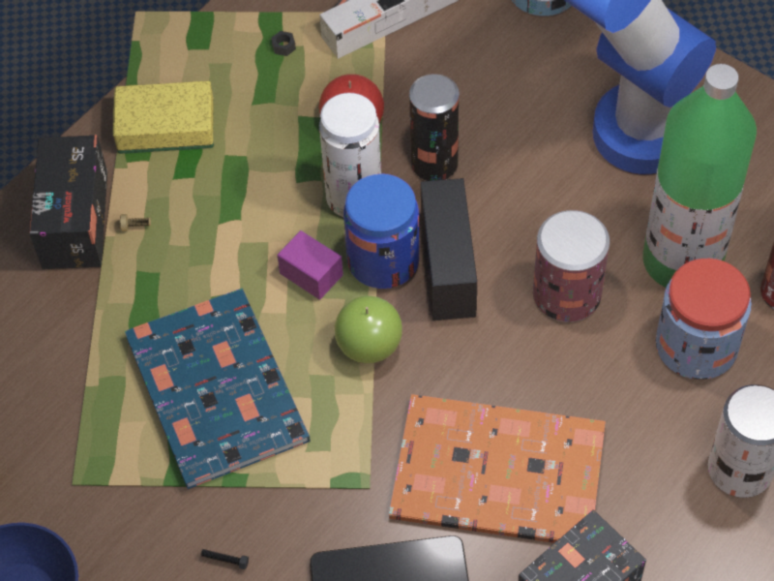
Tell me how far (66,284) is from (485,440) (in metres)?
0.494

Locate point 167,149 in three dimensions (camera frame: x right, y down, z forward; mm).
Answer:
(-250, -161, 1986)

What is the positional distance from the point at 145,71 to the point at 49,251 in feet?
0.951

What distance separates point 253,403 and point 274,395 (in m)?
0.023

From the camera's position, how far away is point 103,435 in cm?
179.6

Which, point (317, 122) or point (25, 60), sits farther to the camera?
point (25, 60)

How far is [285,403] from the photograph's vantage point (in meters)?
1.795

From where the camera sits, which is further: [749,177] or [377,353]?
[749,177]

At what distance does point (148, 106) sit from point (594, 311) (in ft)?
1.832

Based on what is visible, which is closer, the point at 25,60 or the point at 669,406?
the point at 669,406

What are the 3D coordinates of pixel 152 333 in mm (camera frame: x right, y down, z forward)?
(-249, 46, 1844)

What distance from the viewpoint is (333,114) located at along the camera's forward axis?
181.7cm

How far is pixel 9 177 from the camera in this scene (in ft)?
9.287

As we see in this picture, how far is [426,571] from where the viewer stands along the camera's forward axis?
170.0cm

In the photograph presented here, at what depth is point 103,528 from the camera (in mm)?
1743

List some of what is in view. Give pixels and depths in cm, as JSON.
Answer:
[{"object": "box", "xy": [69, 202], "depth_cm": 186.7}]

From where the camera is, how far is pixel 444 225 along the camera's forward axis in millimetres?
1840

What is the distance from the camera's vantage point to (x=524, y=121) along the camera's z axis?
78.78 inches
